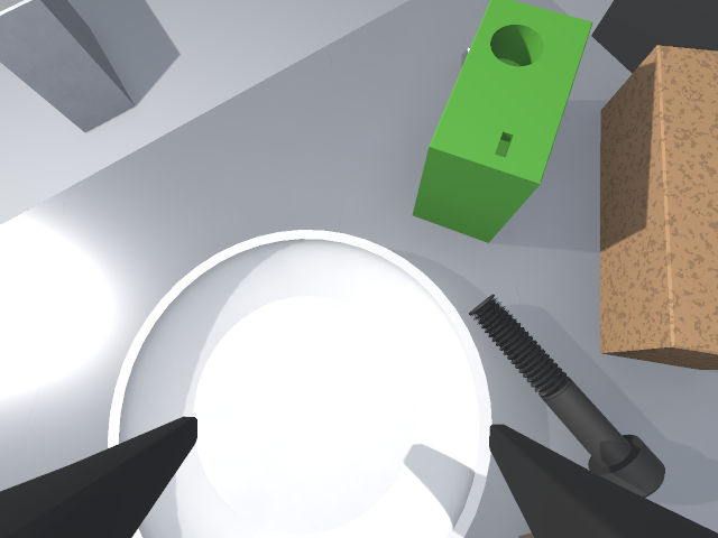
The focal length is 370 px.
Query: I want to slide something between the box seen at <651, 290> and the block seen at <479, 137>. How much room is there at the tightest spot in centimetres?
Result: Approx. 4 centimeters
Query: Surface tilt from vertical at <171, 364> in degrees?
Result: Approx. 66°
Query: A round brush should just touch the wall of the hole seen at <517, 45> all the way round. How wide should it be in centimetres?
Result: Approx. 2 centimeters
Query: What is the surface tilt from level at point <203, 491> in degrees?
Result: Approx. 18°
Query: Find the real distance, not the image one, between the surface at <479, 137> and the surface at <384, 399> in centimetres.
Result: Approx. 12 centimeters
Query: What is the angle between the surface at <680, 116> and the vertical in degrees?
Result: Approx. 90°
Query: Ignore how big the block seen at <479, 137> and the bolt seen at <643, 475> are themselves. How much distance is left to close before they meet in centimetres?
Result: Approx. 3 centimeters
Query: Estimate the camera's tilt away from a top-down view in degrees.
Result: Approx. 16°
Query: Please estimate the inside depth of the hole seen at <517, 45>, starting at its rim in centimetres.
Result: Approx. 2 centimeters
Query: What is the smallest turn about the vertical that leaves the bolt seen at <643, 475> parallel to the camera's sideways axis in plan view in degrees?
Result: Approx. 52°
